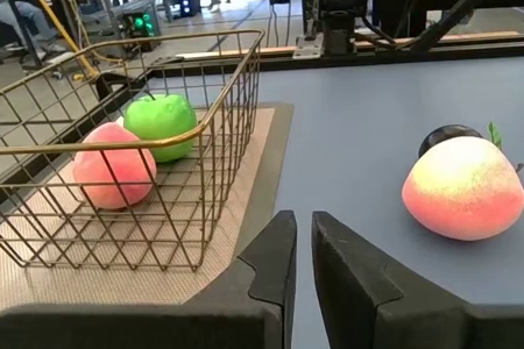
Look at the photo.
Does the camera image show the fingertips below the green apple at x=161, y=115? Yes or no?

yes

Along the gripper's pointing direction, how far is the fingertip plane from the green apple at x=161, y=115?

309 millimeters

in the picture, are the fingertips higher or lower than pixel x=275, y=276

higher

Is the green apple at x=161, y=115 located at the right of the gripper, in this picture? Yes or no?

no

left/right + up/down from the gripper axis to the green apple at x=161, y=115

left: 128 millimeters, down: 31 millimeters

